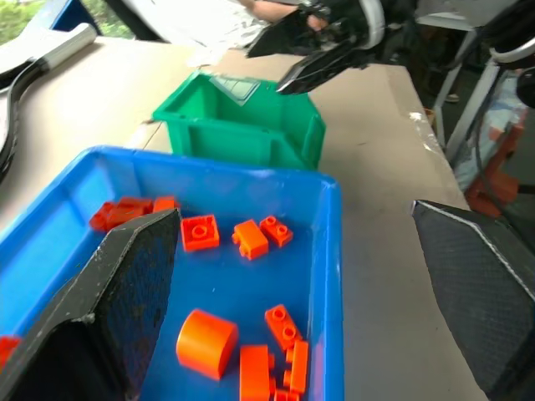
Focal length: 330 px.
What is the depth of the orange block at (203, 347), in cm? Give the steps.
Physical size ≈ 3.6 cm
Edge pixels: (194, 369), (217, 316)
Apparent size = √((217 − 194)² + (369 − 316)²) = 58 px
Depth = focal length × physical size ÷ apparent size = 330 × 3.6 ÷ 58 = 20.5 cm
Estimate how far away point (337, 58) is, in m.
0.275
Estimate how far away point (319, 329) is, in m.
0.197
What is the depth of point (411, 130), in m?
0.456
